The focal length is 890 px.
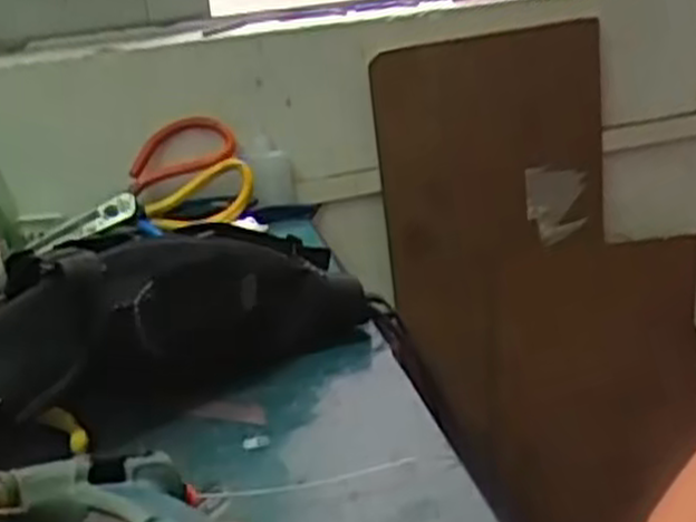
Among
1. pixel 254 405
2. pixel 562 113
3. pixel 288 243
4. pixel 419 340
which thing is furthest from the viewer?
pixel 562 113

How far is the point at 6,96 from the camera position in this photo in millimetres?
837

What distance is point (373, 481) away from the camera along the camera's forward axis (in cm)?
49.2

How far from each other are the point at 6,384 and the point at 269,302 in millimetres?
174

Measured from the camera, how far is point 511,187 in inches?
42.94

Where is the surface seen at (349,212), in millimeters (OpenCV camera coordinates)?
(2, -45, 831)

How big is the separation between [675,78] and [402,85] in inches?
10.69

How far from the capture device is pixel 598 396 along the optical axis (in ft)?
3.21

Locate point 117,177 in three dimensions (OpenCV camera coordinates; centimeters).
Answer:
(-23.1, -8.3, 89.8)

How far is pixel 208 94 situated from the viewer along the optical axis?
0.74 meters

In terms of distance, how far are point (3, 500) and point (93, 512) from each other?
4.5 cm

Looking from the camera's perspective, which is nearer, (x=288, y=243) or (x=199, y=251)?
(x=199, y=251)

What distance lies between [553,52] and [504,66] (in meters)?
0.08

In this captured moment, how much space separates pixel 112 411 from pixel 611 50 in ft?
1.72

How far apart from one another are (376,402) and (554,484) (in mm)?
517

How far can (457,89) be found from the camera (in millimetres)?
854

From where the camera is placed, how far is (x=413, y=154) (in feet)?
3.06

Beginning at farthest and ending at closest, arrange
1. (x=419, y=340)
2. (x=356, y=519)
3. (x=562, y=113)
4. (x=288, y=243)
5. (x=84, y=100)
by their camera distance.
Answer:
(x=562, y=113), (x=419, y=340), (x=84, y=100), (x=288, y=243), (x=356, y=519)

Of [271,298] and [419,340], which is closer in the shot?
[271,298]

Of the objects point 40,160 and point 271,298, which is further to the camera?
point 40,160

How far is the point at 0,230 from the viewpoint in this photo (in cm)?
79.0

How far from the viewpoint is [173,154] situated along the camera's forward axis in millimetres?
752

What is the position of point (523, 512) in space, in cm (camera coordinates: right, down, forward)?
(19.8, 28.3, 100.2)
